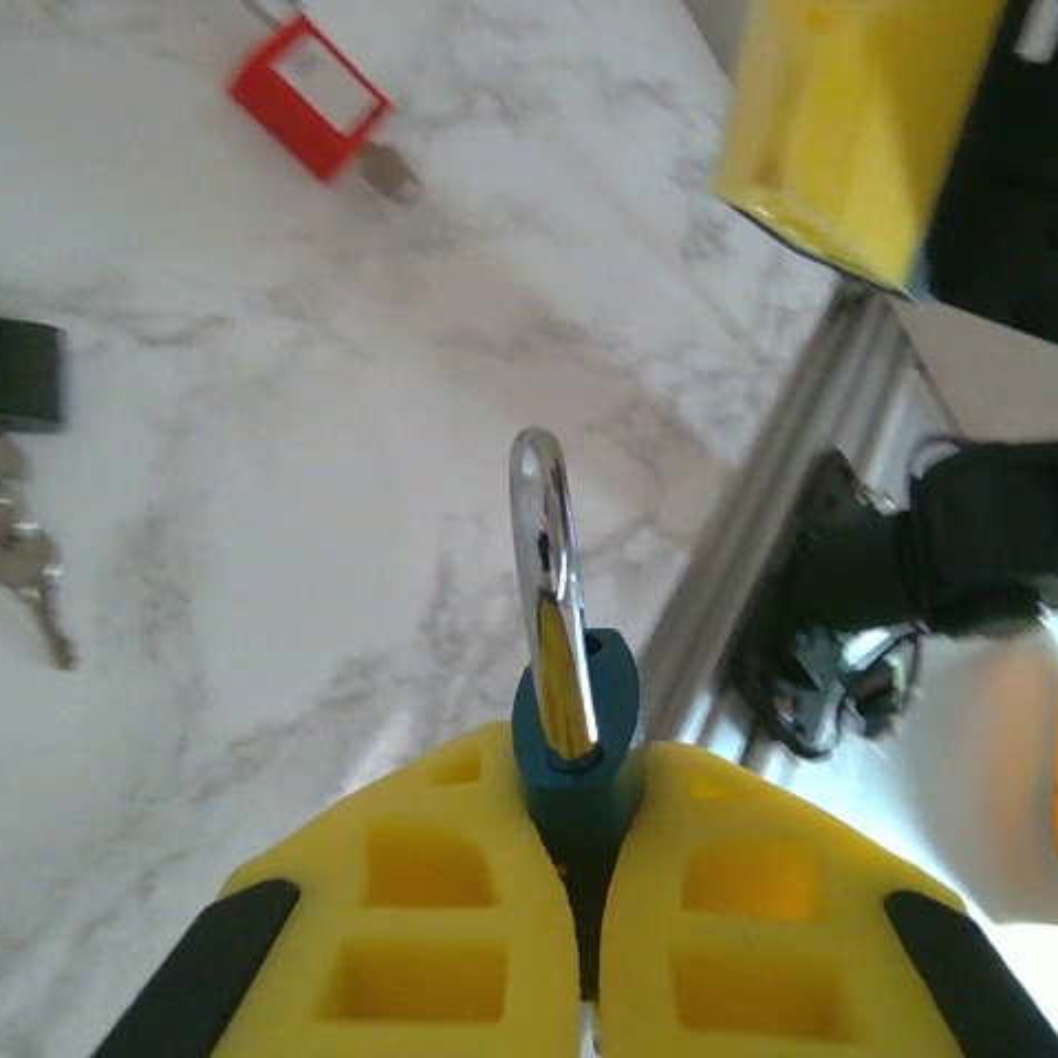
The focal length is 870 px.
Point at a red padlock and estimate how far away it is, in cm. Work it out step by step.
Pixel: (298, 82)
Edge pixels: (273, 133), (347, 60)
Size in the image = sqrt((347 - 273)^2 + (133 - 60)^2) = 104 px
Physical size: about 3.9 cm
Distance from the camera = focal length * physical size / size in the image = 870 * 3.9 / 104 = 32.6 cm
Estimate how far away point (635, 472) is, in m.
0.411
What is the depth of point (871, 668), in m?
0.500
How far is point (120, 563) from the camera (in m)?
0.239
